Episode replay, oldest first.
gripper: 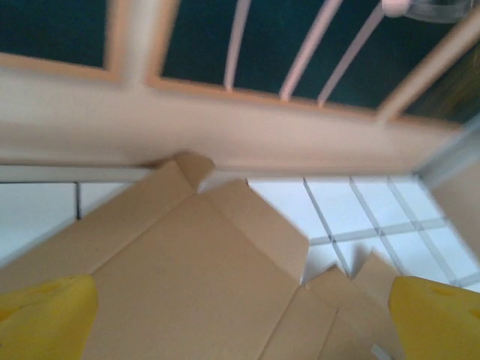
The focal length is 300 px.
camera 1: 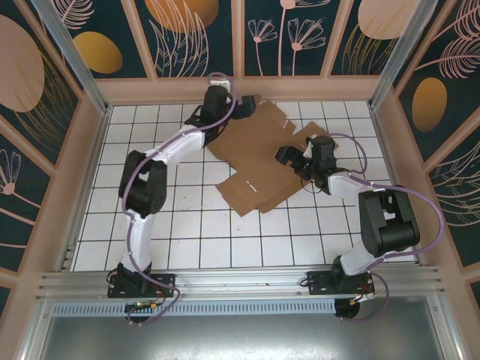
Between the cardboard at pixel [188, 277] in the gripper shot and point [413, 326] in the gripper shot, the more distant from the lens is the cardboard at pixel [188, 277] in the gripper shot.
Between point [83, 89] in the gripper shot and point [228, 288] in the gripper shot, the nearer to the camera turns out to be point [83, 89] in the gripper shot.
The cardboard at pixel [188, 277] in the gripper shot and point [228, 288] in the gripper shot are 43 mm apart.
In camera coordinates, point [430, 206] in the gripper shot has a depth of 546 mm.
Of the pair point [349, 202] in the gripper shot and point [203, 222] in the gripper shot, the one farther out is point [349, 202] in the gripper shot.
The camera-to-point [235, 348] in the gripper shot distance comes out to 268 mm.
